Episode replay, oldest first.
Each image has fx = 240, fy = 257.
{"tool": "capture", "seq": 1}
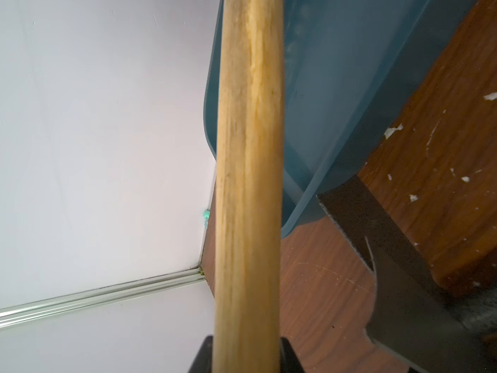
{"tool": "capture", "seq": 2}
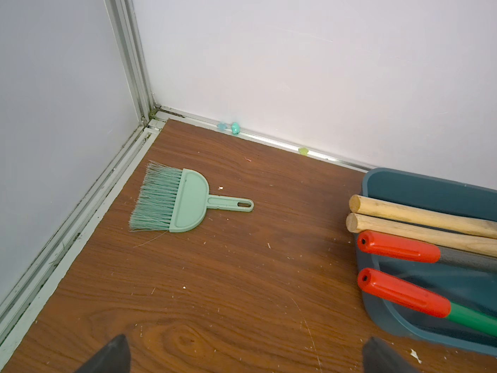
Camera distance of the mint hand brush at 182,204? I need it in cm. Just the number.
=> 39.3
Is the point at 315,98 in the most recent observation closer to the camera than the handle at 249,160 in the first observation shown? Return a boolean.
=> False
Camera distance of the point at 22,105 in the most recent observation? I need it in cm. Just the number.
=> 27.7
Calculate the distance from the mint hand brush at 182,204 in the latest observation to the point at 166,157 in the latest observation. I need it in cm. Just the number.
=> 11.5
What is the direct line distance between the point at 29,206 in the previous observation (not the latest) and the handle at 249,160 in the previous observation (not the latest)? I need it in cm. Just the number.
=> 50.4
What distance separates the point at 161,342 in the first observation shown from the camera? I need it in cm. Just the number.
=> 51.4
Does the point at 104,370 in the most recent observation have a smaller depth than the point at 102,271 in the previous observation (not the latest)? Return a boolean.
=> True
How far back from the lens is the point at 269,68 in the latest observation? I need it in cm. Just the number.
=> 43.8
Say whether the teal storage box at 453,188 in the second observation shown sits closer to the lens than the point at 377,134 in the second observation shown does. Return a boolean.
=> True
